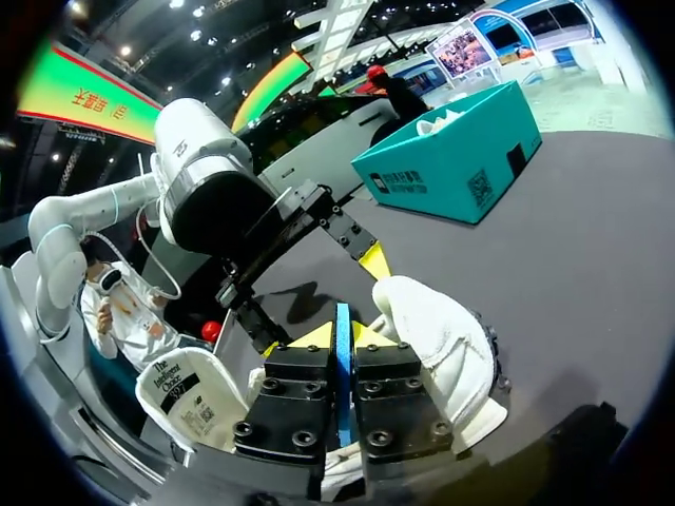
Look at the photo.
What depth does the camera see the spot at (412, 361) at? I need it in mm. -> In this image, the depth of the spot at (412, 361) is roughly 75 millimetres.
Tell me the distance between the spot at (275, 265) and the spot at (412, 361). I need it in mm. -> Straight-line distance, the spot at (275, 265) to the spot at (412, 361): 795 millimetres.
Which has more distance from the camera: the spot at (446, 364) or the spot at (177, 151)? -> Of the spot at (177, 151) and the spot at (446, 364), the more distant from the viewpoint is the spot at (177, 151).
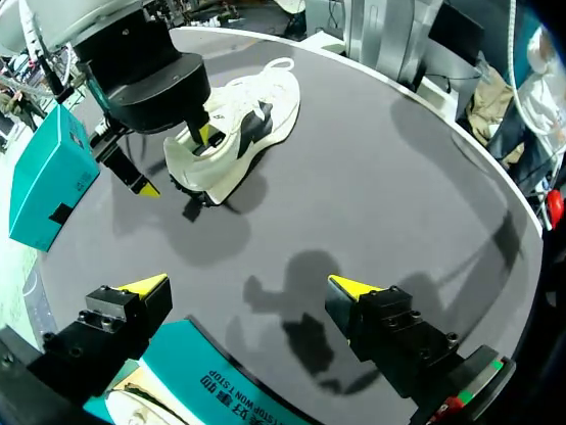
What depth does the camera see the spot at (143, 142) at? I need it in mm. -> In this image, the depth of the spot at (143, 142) is roughly 387 millimetres.
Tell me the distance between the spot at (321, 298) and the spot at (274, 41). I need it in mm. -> Straight-line distance, the spot at (321, 298) to the spot at (274, 41): 669 millimetres.
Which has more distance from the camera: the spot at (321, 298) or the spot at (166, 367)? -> Of the spot at (166, 367) and the spot at (321, 298), the more distant from the viewpoint is the spot at (321, 298).
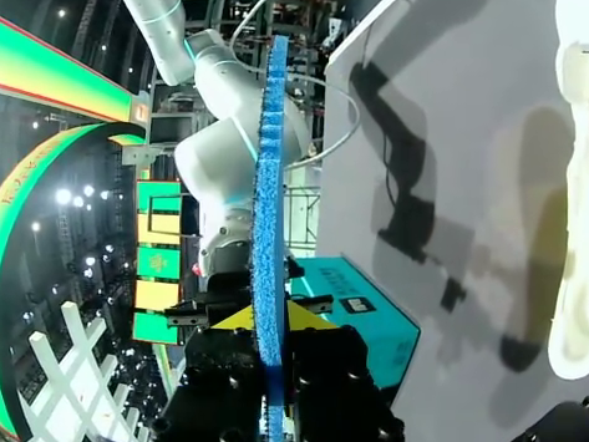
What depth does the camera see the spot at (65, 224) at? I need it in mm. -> In this image, the depth of the spot at (65, 224) is roughly 3605 millimetres.
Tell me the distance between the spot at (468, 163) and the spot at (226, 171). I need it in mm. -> Straight-line distance, the spot at (468, 163) to the spot at (226, 171): 306 millimetres.
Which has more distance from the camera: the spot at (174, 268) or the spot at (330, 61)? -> Of the spot at (330, 61) and the spot at (174, 268), the more distant from the viewpoint is the spot at (174, 268).
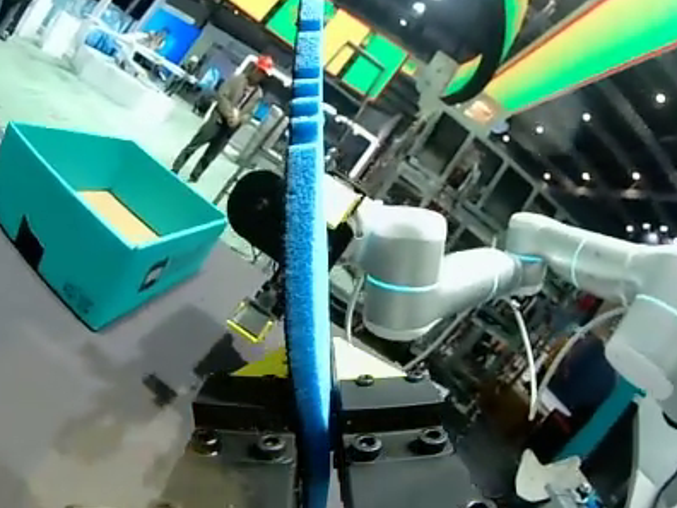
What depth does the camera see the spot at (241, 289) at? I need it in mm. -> In this image, the depth of the spot at (241, 289) is roughly 812 millimetres.
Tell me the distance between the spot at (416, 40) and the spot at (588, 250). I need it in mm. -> Straight-line distance, the spot at (416, 40) to the spot at (588, 250): 6618 millimetres.
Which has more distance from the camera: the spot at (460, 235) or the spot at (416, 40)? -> Of the spot at (416, 40) and the spot at (460, 235), the more distant from the viewpoint is the spot at (416, 40).
